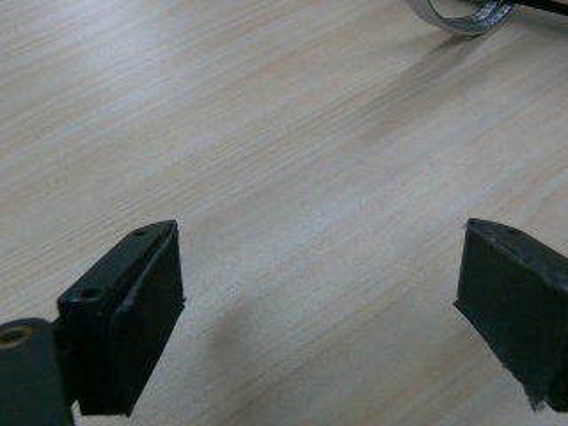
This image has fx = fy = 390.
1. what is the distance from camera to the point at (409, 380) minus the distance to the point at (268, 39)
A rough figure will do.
-7cm
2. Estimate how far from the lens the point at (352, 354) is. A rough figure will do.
12cm
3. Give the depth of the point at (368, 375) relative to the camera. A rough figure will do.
11cm
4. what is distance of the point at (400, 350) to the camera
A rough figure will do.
12cm
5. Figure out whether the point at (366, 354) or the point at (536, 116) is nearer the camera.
the point at (366, 354)
